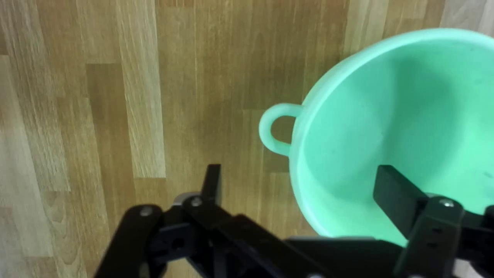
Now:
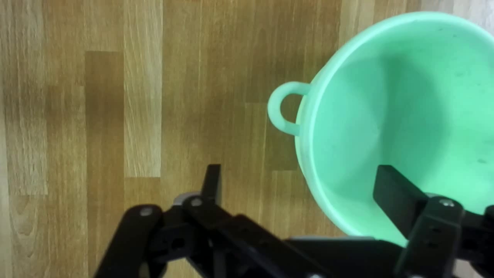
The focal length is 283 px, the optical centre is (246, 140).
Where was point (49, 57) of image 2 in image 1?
[54, 71]
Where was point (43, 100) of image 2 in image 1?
[54, 111]
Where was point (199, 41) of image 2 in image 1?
[194, 49]
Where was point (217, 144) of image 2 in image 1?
[217, 149]
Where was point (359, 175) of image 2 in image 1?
[358, 178]
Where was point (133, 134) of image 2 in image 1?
[138, 141]
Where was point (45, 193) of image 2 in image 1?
[69, 190]
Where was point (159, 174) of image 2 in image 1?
[164, 175]
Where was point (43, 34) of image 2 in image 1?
[45, 49]
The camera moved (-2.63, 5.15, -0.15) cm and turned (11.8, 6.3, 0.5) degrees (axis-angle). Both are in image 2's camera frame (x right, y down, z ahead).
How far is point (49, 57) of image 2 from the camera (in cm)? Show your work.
Match in image 1: (54, 71)
Lens distortion: small
Without the rotation = (54, 71) rotated by (-11.8, -6.3, -0.5) degrees = (11, 129)
Parallax in y = 129 − 57 = 72 px
Pixels from centre = 129 − 140 = -11 px
Depth = (focal length × move down − pixels from centre × move ahead) / parallax = (283 × 5.15 − (-11) × (-0.15)) / 72 = (1457.45 − 1.65) / 72 = 1455.8 / 72 = 20.2 cm
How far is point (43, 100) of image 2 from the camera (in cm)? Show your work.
Match in image 1: (54, 111)
Lens distortion: small
Without the rotation = (54, 111) rotated by (-11.8, -6.3, -0.5) degrees = (4, 172)
Parallax in y = 172 − 100 = 72 px
Pixels from centre = 172 − 140 = 32 px
Depth = (focal length × move down − pixels from centre × move ahead) / parallax = (283 × 5.15 − 32 × (-0.15)) / 72 = (1457.45 − (-4.8)) / 72 = 1462.25 / 72 = 20.3 cm
